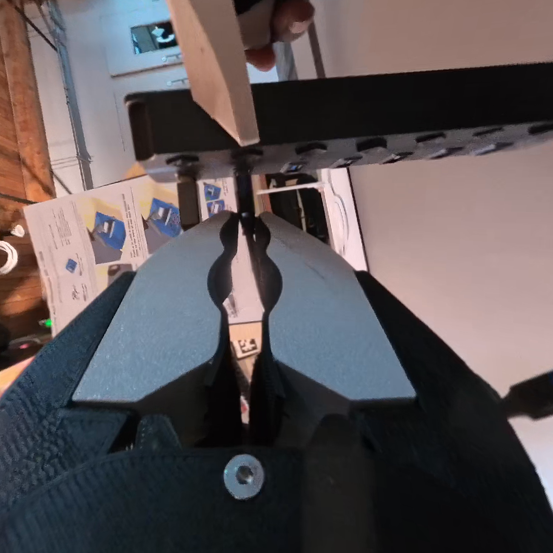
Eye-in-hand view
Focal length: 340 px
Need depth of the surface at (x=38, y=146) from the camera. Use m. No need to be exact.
3.88 m.

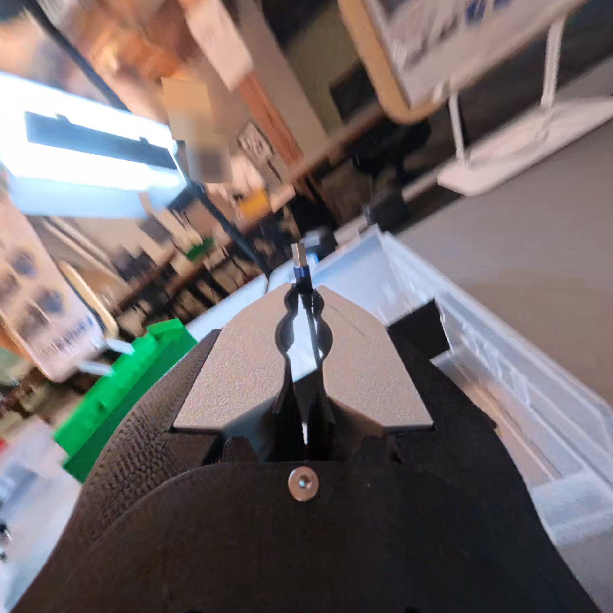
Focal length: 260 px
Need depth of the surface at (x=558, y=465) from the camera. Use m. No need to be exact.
0.16 m.

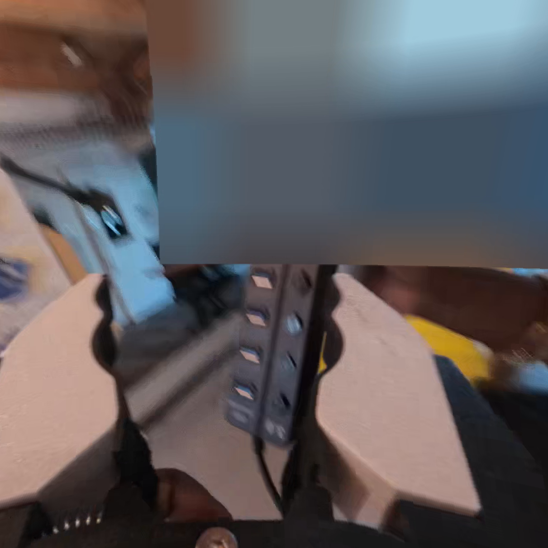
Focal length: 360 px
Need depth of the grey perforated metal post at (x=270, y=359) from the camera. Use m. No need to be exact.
0.15 m.

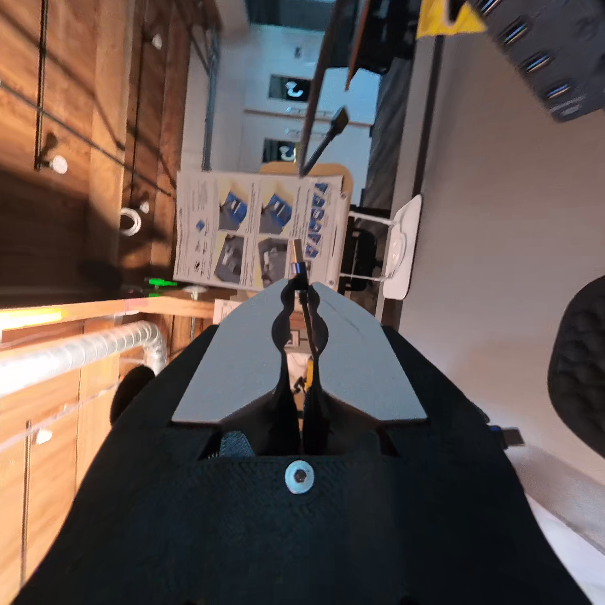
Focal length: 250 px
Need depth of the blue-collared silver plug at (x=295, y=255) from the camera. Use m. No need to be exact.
0.14 m.

